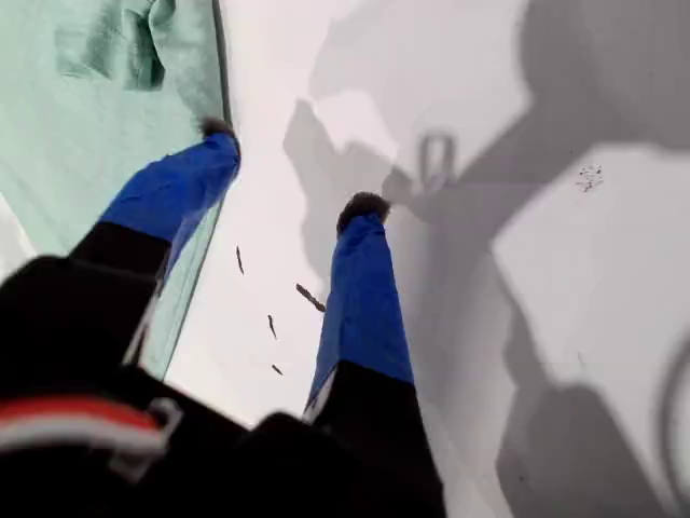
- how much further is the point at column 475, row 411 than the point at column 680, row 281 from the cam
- 4.3 centimetres
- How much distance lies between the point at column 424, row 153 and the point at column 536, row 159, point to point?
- 3.7 centimetres
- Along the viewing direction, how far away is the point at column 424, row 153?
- 17.9 centimetres
